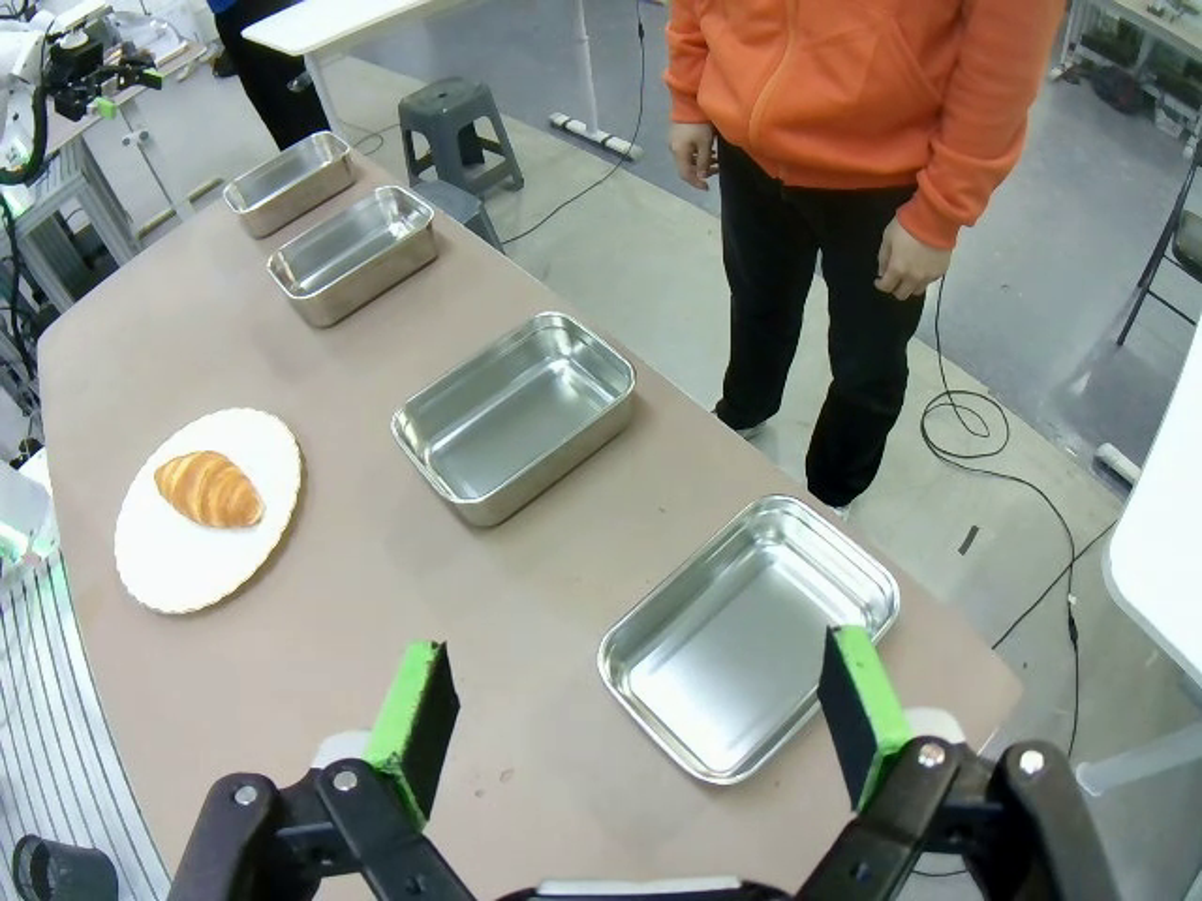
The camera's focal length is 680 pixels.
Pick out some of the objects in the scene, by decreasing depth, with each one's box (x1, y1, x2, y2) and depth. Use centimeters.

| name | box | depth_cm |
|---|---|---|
| gray plastic stool | [398, 77, 524, 195] | 185.2 |
| gray plastic stool | [413, 180, 503, 253] | 152.7 |
| rectangular metal tray | [223, 131, 355, 238] | 87.7 |
| rectangular metal tray | [267, 186, 438, 327] | 74.7 |
| rectangular metal tray | [393, 312, 635, 526] | 58.6 |
| croissant | [154, 450, 263, 527] | 54.2 |
| white round plate | [115, 409, 302, 614] | 53.5 |
| rectangular metal tray | [597, 496, 900, 785] | 45.3 |
| white table | [1078, 332, 1202, 796] | 44.2 |
| white table | [39, 154, 1018, 899] | 42.2 |

